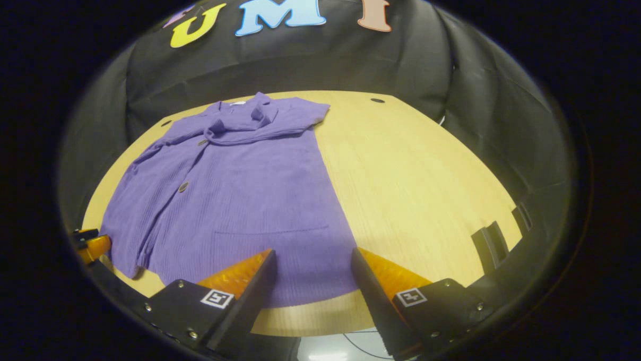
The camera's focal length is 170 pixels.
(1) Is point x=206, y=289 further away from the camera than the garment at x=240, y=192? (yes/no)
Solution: No.
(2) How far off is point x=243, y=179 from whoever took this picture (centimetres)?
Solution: Approximately 20.5 cm.
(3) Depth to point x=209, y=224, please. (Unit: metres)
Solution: Approximately 0.151 m.
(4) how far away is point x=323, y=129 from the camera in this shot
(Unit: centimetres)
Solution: Approximately 32.0 cm.
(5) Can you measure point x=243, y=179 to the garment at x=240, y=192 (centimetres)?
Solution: Approximately 2.4 cm.
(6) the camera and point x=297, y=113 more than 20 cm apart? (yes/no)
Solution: Yes.
